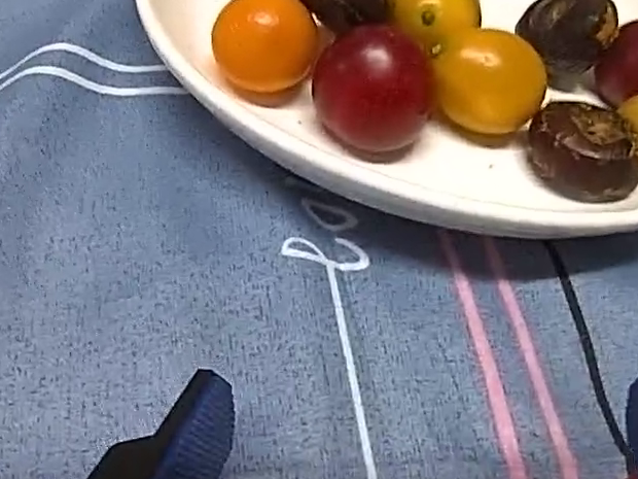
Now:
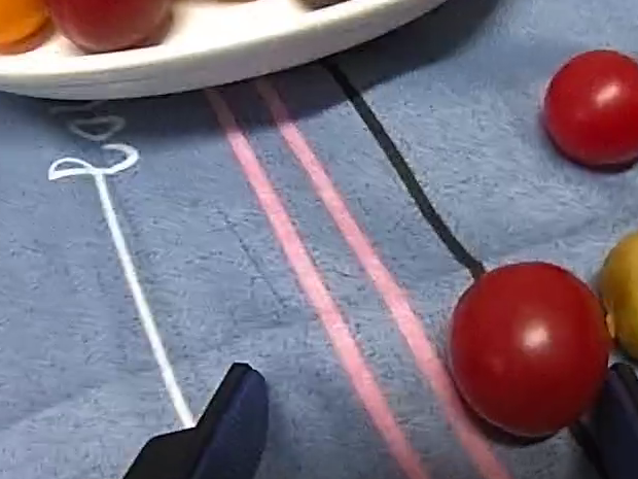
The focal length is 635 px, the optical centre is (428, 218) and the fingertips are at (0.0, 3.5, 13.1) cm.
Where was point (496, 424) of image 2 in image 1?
out of view
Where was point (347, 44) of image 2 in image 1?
[573, 234]
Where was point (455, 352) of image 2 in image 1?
out of view
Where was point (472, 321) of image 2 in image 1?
out of view
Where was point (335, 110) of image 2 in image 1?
[545, 283]
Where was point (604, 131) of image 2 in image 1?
out of view
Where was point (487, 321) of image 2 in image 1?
out of view
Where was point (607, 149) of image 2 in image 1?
out of view
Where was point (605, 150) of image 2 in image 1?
out of view
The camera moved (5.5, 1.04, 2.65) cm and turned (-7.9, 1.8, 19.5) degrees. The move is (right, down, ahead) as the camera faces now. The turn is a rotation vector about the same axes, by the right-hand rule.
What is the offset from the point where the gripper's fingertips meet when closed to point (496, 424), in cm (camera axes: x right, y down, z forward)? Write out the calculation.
In image 1: out of view, so can't triangulate
Depth by eye ≈ 11.2 cm
Right of the camera ≈ 1.3 cm
Down from the camera ≈ 3.8 cm
From the fingertips = (right, down, depth) - fingertips = (1.3, 3.8, 11.2) - (0.0, 3.5, 13.1) = (1.3, 0.3, -1.9) cm
Between the fingers? yes
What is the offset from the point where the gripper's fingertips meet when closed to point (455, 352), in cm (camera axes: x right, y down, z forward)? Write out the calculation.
In image 1: out of view, so can't triangulate
Depth by eye ≈ 11.4 cm
Right of the camera = (x - centre x) × depth / focal length = (455 - 428) × 11.4 / 635 = 0.5 cm
Down from the camera = (y - centre y) × depth / focal length = (352 - 218) × 11.4 / 635 = 2.4 cm
From the fingertips = (right, down, depth) - fingertips = (0.5, 2.4, 11.4) - (0.0, 3.5, 13.1) = (0.5, -1.1, -1.7) cm
Between the fingers? maybe
